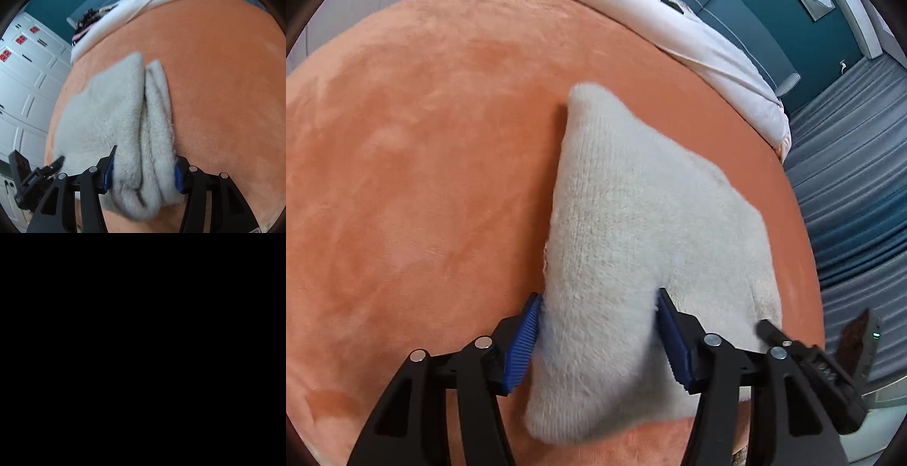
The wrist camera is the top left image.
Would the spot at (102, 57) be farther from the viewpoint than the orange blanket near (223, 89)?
Yes.
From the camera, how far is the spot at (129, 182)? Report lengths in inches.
3.4 in.
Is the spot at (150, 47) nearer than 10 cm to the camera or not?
No.
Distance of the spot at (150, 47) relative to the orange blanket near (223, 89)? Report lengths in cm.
21.7 cm.
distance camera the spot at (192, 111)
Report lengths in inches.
5.3 in.
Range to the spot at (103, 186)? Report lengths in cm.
6.7 cm.
